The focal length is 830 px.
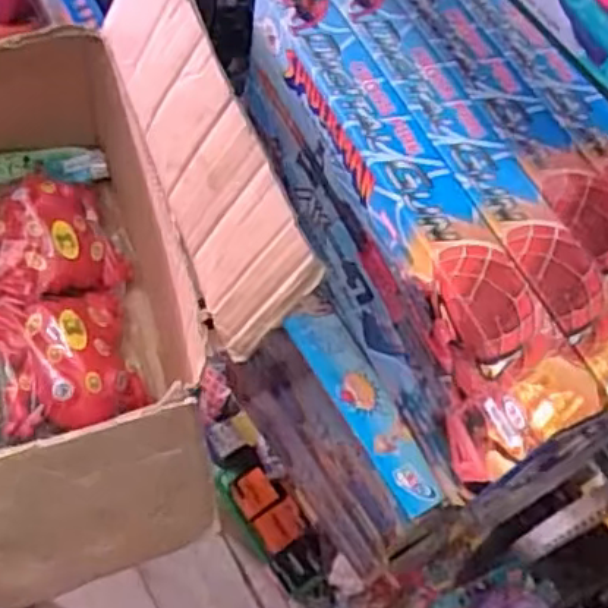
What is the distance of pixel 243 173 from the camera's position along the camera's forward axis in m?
0.637

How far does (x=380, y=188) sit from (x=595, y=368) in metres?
0.182

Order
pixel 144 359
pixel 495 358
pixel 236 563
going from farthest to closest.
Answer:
1. pixel 236 563
2. pixel 144 359
3. pixel 495 358

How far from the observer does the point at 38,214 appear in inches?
35.01

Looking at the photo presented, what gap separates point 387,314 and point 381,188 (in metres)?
0.117

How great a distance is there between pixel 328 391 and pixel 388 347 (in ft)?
0.279

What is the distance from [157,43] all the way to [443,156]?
11.48 inches

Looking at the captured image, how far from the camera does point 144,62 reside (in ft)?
2.433

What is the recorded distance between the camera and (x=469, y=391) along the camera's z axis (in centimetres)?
58.4

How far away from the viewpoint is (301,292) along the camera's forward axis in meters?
0.607

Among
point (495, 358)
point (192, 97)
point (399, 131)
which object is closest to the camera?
point (495, 358)

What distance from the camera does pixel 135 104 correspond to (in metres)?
0.762

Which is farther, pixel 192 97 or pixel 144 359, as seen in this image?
pixel 144 359

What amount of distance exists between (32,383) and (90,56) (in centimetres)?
33.2

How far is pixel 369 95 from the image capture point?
0.612m

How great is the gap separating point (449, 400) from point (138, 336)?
41.2cm

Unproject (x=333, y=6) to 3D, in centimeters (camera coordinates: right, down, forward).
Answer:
(2.4, -23.7, 64.7)

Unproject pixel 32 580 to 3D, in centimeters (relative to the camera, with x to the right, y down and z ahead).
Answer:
(-21.4, 21.7, 67.0)

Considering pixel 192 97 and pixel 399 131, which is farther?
pixel 192 97

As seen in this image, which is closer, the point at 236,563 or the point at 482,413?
the point at 482,413

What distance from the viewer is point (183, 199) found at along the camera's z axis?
701 millimetres

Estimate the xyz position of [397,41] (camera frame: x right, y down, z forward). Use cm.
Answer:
(7.3, -20.4, 63.9)

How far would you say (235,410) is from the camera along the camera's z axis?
136.9 centimetres
